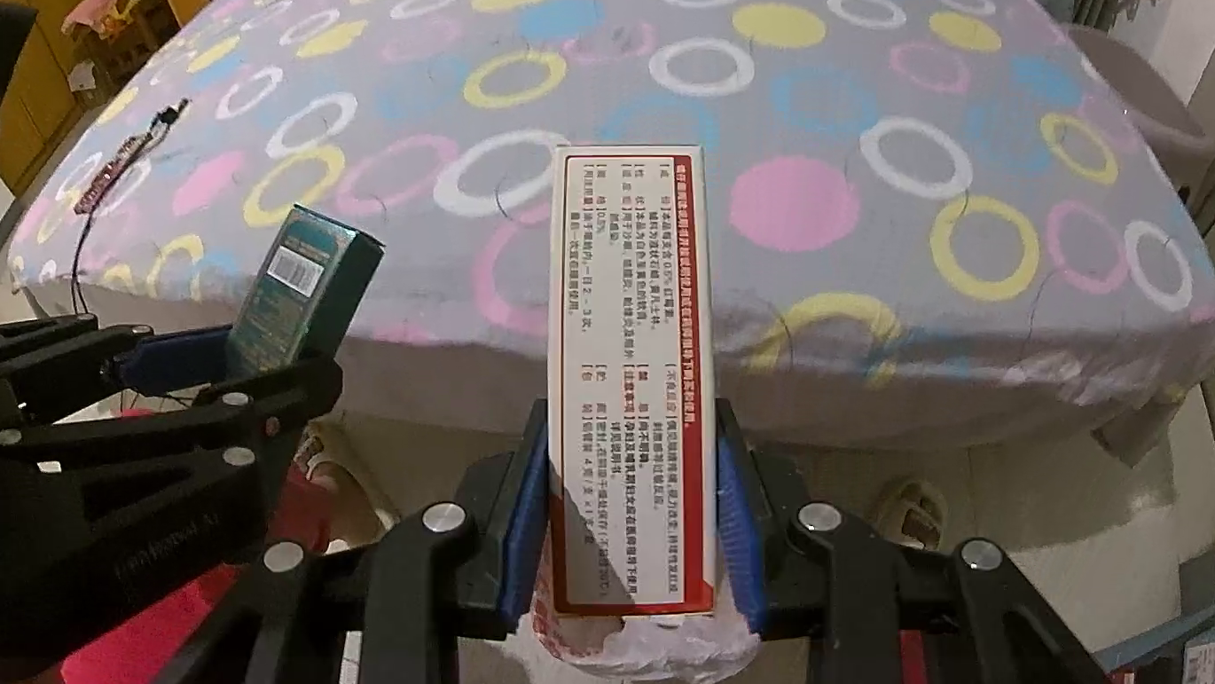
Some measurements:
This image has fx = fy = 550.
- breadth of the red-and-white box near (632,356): 0.032 m.
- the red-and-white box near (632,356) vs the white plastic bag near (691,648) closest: The red-and-white box.
